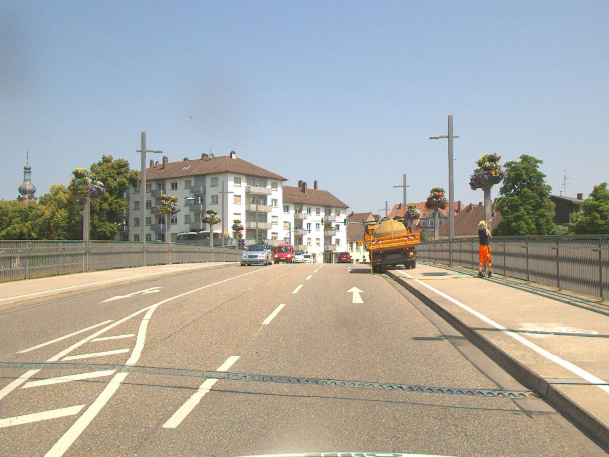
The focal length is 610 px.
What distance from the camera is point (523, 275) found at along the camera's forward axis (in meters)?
17.8

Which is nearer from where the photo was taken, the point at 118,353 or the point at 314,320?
the point at 118,353

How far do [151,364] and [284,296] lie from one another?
28.5 feet

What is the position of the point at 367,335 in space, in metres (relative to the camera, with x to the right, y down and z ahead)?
(1.01, 1.63, 9.76)

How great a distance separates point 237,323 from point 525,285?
9363mm

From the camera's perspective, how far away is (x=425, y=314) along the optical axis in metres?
12.4

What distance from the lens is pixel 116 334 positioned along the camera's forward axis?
32.5 feet

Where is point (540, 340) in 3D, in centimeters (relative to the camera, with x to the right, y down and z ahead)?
(318, 143, 820)

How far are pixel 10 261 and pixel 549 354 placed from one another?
1800 cm

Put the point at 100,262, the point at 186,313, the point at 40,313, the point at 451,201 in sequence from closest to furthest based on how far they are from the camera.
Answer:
the point at 186,313 < the point at 40,313 < the point at 100,262 < the point at 451,201

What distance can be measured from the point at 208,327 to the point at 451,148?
2180cm

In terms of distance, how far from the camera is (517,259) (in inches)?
723

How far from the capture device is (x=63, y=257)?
78.7 ft

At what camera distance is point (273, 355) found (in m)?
8.00

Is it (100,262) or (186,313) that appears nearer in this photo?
(186,313)

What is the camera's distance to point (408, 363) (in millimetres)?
7692

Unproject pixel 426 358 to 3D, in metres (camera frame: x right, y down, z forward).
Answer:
(1.57, 1.60, 7.88)

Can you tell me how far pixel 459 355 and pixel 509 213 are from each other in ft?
222

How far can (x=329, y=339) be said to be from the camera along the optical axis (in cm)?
933

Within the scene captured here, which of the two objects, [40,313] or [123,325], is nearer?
[123,325]

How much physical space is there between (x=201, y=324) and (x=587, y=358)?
6.36 meters

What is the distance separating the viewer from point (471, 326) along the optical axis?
9.66 metres

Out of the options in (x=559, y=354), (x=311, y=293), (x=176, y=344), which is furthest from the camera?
(x=311, y=293)
